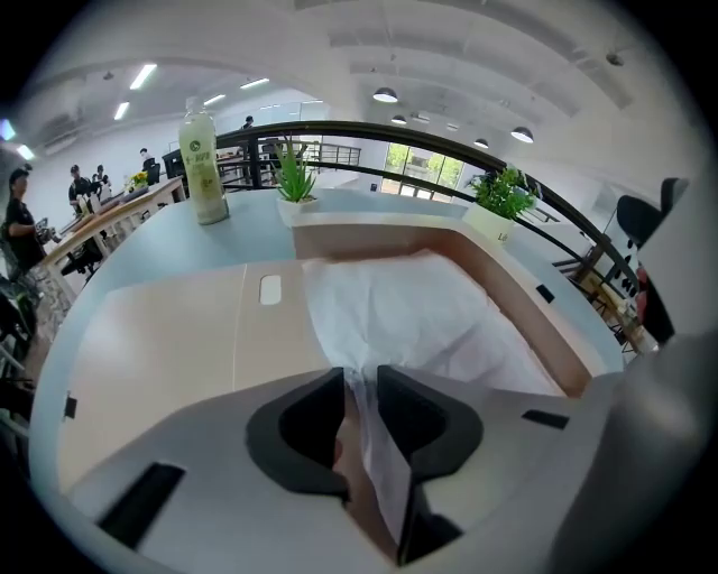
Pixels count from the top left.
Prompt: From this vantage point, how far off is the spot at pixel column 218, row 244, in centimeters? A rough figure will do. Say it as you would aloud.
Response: Twenty centimetres

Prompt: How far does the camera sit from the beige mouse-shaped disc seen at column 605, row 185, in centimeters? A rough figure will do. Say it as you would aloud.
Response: Not in view

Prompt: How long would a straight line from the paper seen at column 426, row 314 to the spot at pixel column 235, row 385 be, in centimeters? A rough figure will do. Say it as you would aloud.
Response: Fifteen centimetres

